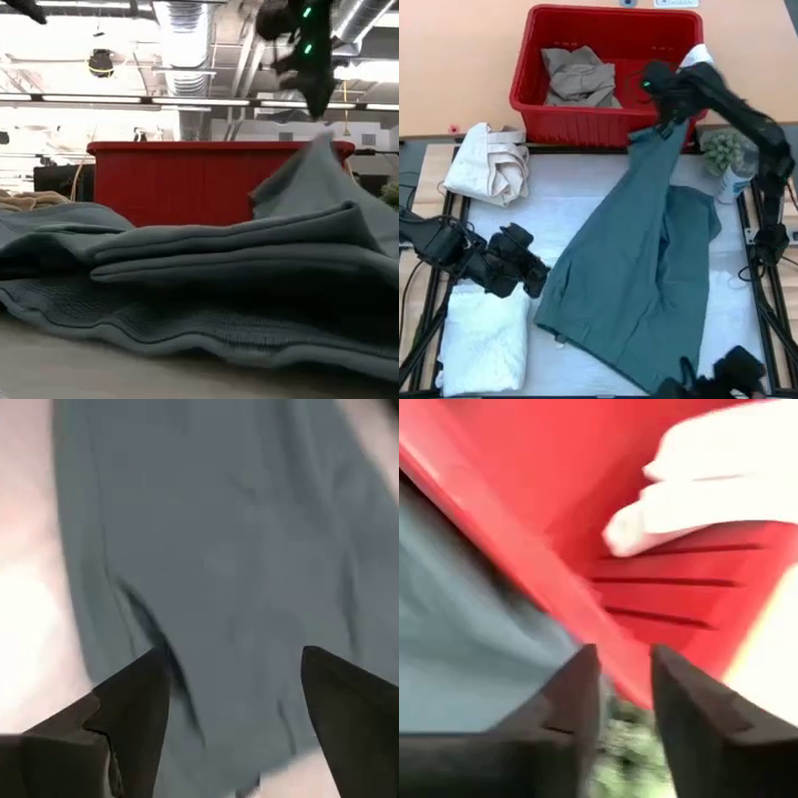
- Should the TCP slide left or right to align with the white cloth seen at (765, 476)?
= right
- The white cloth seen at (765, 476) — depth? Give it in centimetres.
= 24.4
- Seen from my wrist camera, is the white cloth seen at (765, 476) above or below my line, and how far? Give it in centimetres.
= up: 5.0
